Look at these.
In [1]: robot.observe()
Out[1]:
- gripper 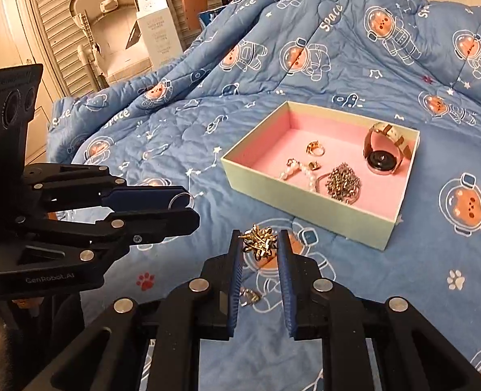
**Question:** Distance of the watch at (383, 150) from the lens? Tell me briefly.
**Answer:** Looks like 284 mm.

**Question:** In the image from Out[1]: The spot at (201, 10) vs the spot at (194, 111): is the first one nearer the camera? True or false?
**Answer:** false

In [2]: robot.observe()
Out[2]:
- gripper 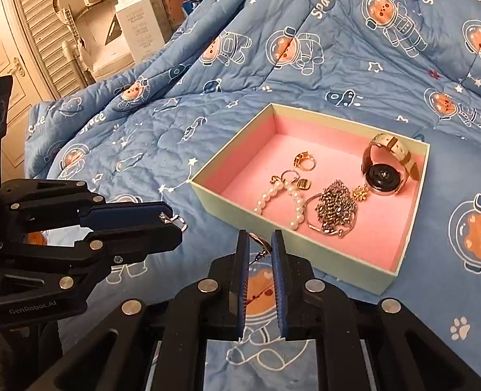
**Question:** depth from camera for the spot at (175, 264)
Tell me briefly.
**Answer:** Its depth is about 234 mm.

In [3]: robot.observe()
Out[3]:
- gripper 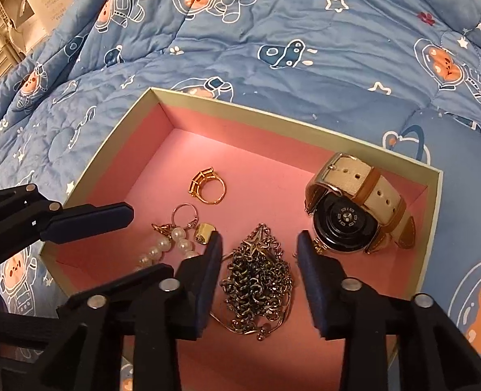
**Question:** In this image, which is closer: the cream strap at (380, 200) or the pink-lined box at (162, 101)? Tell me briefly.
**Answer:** That's the cream strap.

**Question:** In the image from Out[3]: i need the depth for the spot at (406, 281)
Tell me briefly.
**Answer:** The camera is 94 mm from the spot at (406, 281).

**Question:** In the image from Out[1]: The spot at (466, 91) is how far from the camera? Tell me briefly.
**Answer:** The camera is 283 mm from the spot at (466, 91).

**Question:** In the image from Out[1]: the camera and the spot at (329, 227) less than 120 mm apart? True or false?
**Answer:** false

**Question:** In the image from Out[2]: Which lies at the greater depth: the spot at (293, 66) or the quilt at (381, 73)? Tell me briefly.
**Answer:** The spot at (293, 66) is deeper.

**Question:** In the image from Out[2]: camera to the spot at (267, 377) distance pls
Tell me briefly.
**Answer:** The camera is 150 mm from the spot at (267, 377).

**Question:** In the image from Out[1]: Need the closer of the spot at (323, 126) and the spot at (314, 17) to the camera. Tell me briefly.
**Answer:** The spot at (323, 126) sits closer.

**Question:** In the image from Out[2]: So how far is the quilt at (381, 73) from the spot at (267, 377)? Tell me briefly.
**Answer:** Roughly 441 mm.

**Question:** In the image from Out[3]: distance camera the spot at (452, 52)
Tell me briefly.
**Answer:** About 161 mm from the camera.

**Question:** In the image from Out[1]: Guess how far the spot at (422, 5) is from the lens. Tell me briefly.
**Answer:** Maybe 307 mm.

